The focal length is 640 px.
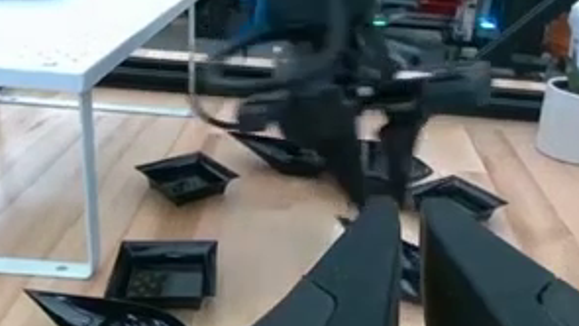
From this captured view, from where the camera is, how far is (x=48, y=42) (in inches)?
16.12

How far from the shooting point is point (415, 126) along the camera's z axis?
40.7 cm

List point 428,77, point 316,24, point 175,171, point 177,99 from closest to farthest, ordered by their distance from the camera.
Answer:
point 316,24
point 428,77
point 175,171
point 177,99

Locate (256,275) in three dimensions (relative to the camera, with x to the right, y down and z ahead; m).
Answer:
(-0.021, 0.074, 0.432)

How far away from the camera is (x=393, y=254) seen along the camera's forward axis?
0.083m

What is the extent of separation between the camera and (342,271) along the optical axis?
7.7 cm

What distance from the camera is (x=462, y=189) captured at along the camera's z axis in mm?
541

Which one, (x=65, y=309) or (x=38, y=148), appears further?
(x=38, y=148)

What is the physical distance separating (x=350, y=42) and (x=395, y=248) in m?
0.271

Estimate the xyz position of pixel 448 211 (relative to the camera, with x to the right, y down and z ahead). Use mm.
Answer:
(25, 7, 97)

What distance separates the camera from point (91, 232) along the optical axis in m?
0.412

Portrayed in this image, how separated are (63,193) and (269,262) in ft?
0.607

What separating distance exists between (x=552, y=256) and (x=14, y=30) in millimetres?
413

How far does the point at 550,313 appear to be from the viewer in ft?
0.214

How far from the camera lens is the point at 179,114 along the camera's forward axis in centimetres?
69.8

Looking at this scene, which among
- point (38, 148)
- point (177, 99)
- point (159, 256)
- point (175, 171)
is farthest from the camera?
point (177, 99)

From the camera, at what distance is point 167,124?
674mm

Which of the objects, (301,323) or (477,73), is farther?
(477,73)

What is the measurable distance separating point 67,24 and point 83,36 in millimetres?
36

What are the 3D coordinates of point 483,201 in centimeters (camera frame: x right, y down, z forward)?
(16.4, 3.2, 52.4)

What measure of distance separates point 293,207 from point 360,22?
0.711ft

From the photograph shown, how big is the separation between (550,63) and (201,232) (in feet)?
1.805

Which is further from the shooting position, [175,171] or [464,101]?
[175,171]
